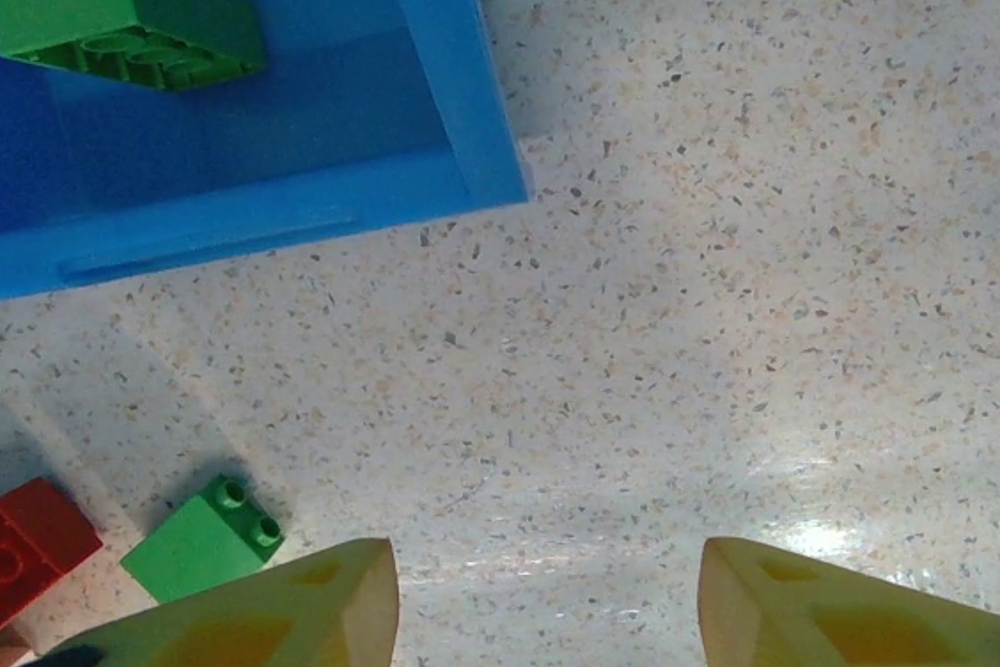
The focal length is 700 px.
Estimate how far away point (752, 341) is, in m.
0.212
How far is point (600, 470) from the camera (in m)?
0.222
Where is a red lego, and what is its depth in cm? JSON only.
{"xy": [31, 538], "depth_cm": 21.1}
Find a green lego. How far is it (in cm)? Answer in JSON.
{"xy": [94, 2], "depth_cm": 13.9}
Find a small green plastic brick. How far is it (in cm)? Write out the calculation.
Pixel: (217, 540)
Endpoints: (152, 597), (256, 506)
Size in pixels = √((256 − 152)² + (597 − 506)²) = 138 px
Real size ≈ 4.3 cm
Distance from the camera = focal length × real size / size in pixels = 700 × 4.3 / 138 = 21.8 cm
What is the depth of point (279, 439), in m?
0.226
